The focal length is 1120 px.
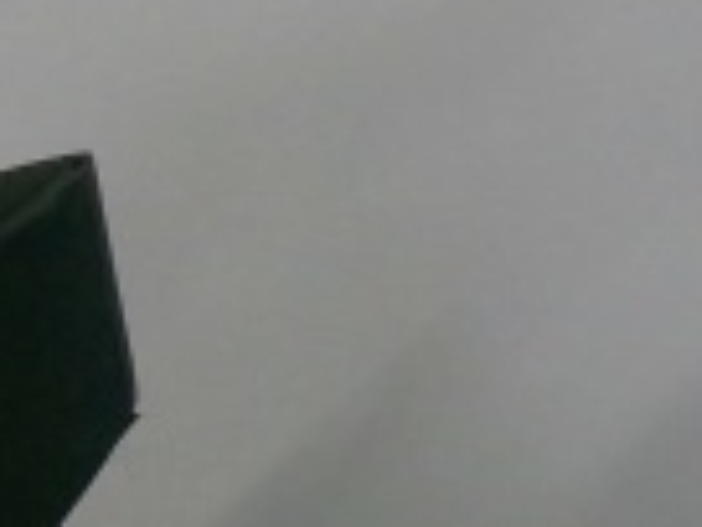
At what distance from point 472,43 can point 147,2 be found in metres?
0.046

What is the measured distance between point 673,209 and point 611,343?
0.067 feet

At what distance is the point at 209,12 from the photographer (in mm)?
162

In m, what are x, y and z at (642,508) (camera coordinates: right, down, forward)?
(0.032, 0.027, 0.121)

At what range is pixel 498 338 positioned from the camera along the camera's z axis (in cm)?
13.3

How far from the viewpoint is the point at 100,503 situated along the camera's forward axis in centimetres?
13.1

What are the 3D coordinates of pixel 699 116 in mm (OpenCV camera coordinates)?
(46, -20, 144)

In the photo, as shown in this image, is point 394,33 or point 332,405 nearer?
point 332,405

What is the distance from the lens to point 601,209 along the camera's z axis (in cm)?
13.9

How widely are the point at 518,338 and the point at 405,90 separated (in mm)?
39

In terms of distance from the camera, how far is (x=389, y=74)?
153 mm

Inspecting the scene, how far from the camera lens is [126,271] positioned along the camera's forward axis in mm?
145

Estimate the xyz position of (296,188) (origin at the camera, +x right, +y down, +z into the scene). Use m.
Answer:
(-0.006, -0.010, 0.147)

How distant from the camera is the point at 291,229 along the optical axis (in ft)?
0.472

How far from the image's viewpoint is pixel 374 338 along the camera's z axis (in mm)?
135

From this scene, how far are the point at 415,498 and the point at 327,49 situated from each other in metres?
0.064

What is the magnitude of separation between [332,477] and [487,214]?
0.038 metres

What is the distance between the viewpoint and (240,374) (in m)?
0.136

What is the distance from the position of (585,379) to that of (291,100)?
0.181ft
